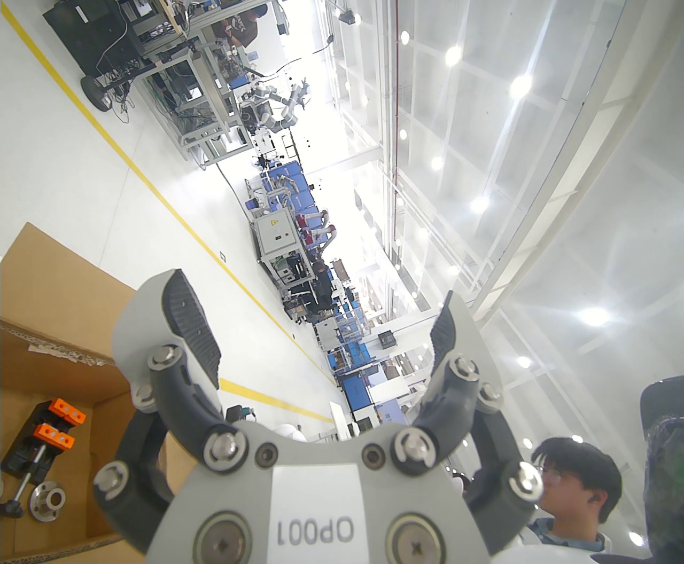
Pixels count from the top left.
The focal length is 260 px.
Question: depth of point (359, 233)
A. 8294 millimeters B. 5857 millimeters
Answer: A.

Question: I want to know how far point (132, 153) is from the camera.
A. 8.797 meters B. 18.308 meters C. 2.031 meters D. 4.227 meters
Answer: C.

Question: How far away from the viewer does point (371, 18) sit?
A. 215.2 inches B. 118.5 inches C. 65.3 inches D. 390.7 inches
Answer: A.

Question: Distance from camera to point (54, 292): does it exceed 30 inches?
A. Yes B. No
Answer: B.

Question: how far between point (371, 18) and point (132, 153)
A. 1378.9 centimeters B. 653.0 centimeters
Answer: B.

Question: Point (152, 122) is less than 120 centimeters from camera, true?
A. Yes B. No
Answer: B.

